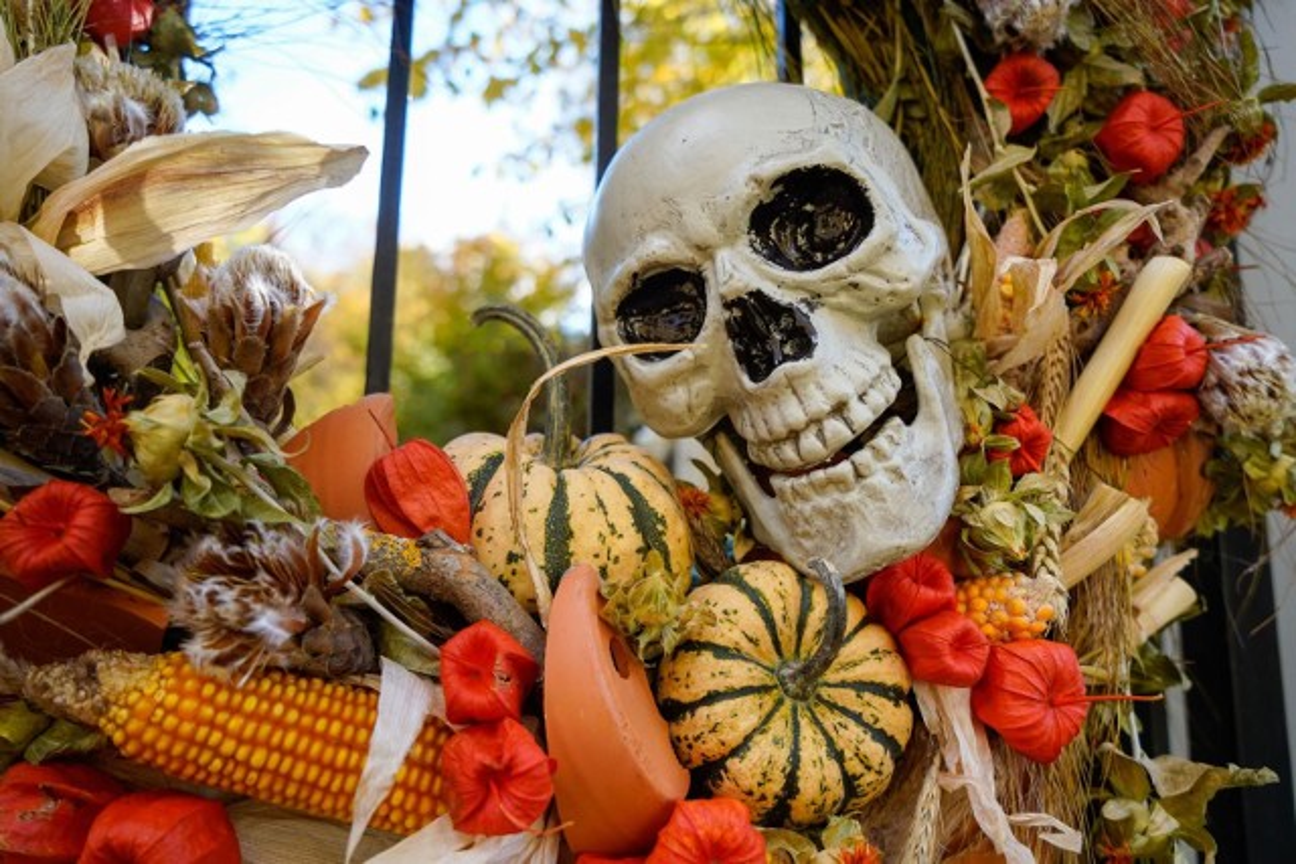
If you measured from the camera, would the dried corn cob at (x=246, y=733) or the skull at (x=788, y=314) be closer? -> dried corn cob
Grasp planning: width of the dried corn cob at (x=246, y=733), in inches? Number only. -> 1.7
In the real world, how wide is the skull at (x=788, y=314), in inches? Number only. -> 5.7
Say the depth of the striped gourd at (x=568, y=494). (Unit: inches) Number only. -> 28.5
